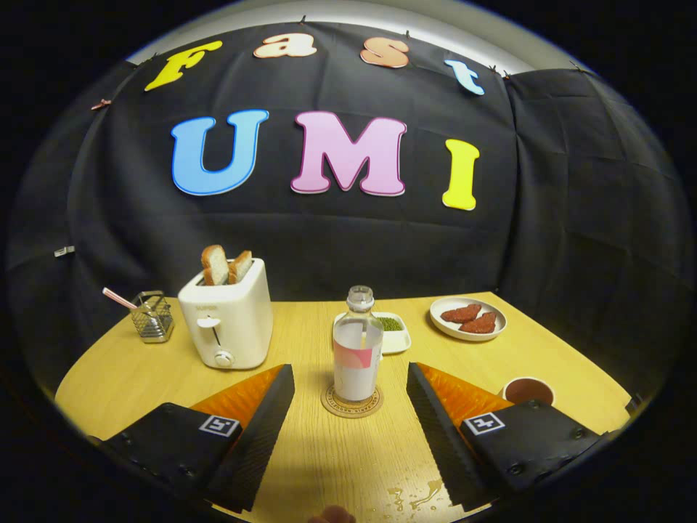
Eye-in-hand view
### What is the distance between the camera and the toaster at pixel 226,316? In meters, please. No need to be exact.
About 0.30 m

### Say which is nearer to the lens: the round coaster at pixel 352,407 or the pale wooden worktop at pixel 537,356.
The round coaster

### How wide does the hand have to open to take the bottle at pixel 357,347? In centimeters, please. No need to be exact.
About 5 cm

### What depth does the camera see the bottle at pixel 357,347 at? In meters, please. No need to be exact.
About 0.24 m

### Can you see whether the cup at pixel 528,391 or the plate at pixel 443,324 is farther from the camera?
The plate

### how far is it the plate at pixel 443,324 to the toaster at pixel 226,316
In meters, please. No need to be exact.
About 0.42 m

